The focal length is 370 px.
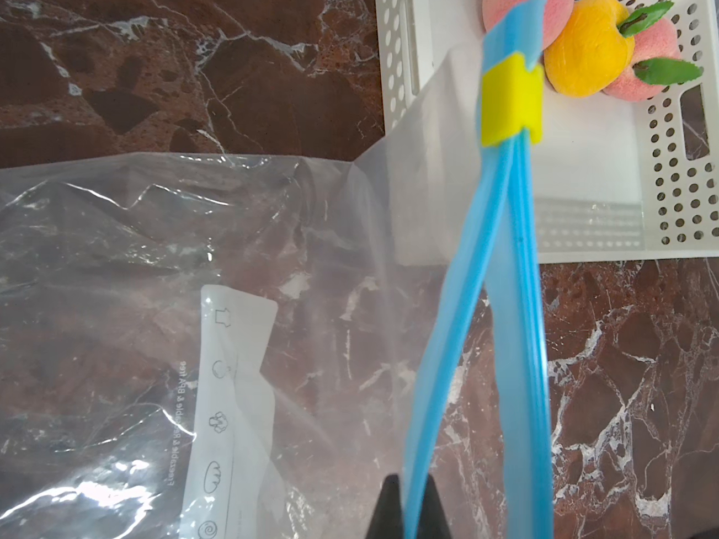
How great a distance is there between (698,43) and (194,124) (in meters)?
0.46

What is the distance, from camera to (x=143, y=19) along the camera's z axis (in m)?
0.24

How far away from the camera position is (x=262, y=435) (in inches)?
9.11

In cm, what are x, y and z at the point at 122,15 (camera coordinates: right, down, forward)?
(-13.0, -13.3, 23.3)

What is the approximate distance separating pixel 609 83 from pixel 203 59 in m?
0.33

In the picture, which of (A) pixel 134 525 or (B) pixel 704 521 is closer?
(A) pixel 134 525

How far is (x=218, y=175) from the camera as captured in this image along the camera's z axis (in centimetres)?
24.0

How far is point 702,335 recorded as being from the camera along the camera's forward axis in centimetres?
40.0

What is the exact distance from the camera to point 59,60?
22.2cm

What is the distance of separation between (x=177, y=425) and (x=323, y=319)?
0.317 feet

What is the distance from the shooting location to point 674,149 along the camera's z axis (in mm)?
351

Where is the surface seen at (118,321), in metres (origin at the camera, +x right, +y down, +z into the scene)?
(-0.125, 0.027, 0.216)

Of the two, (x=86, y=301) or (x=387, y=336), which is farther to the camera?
(x=387, y=336)

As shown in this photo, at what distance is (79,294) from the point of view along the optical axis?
0.21m

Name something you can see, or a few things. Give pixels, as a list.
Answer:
- yellow slider (510,103)

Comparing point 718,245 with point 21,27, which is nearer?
point 21,27

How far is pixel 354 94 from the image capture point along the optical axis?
27.7 cm

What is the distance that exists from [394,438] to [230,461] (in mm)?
104
